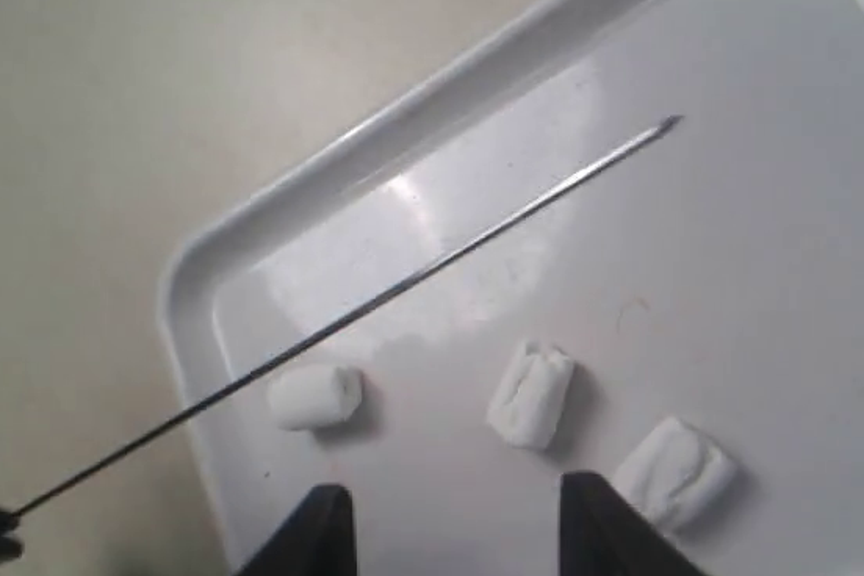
Compared with the fingertips, the tray near (748, 284) sits off to the side by 0.08 metres right.
From the lens, the tray near (748, 284) is about 0.21 metres away.
